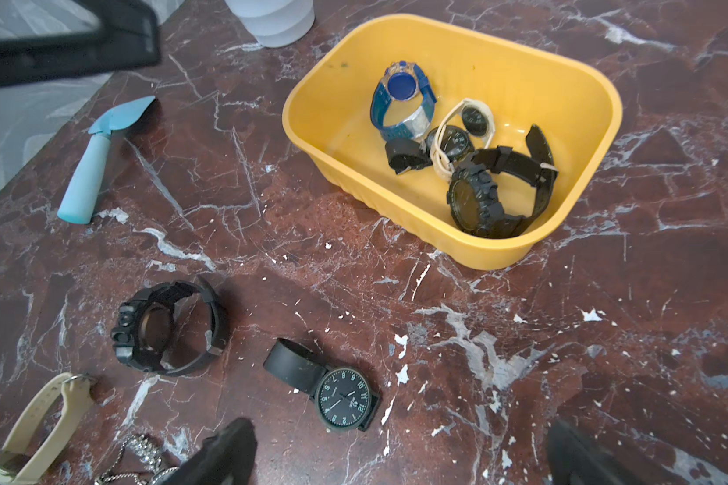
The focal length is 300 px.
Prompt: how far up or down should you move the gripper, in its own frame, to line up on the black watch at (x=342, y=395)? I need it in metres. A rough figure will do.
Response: 0.09 m down.

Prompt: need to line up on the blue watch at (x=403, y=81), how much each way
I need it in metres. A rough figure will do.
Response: 0.00 m right and 0.11 m up.

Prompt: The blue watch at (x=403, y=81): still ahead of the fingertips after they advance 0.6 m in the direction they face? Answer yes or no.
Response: No.

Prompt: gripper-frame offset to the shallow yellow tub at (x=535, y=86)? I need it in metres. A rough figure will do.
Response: 0.11 m right, 0.10 m up and 0.22 m forward.

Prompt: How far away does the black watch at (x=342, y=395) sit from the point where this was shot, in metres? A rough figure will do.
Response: 0.21 m.

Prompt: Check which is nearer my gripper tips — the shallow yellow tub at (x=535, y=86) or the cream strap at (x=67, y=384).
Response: The shallow yellow tub.

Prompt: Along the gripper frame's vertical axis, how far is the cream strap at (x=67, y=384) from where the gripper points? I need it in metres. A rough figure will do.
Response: 0.11 m down.

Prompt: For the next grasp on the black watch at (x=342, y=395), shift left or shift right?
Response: Left.

